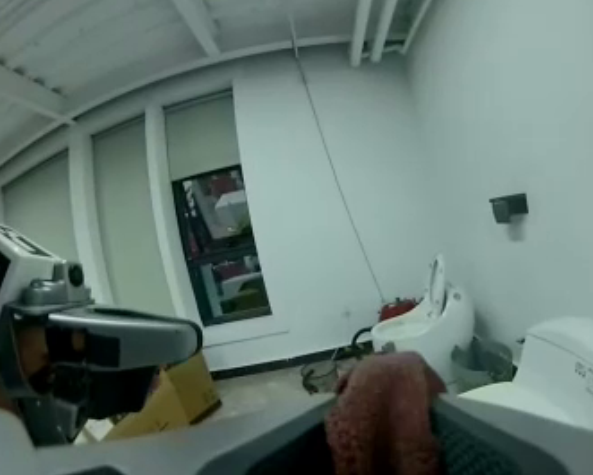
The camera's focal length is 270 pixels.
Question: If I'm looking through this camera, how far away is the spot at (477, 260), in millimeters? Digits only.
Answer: 1474

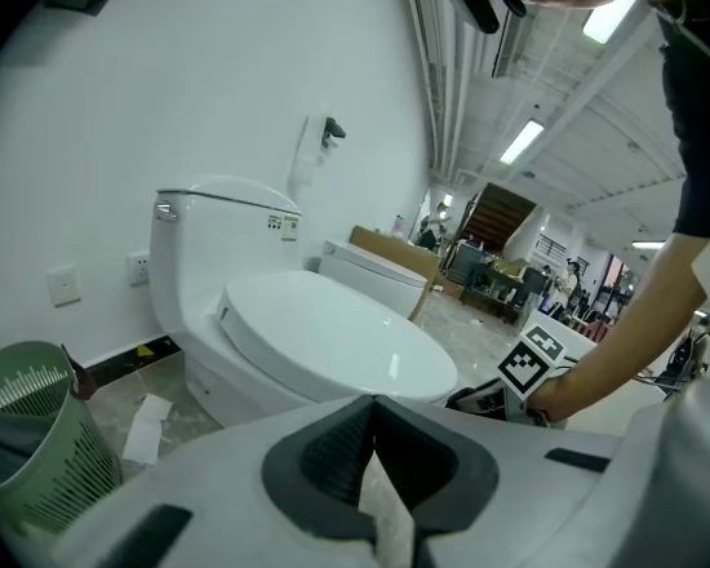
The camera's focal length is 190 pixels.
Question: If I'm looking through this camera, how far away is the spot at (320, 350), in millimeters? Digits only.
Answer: 258

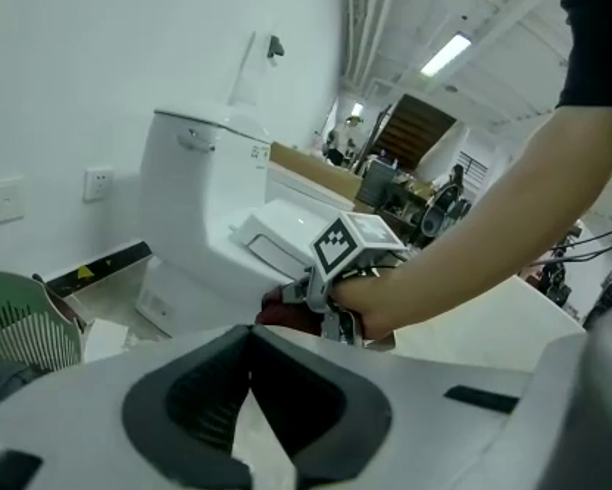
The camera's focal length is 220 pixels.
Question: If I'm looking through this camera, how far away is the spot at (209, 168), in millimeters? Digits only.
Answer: 363

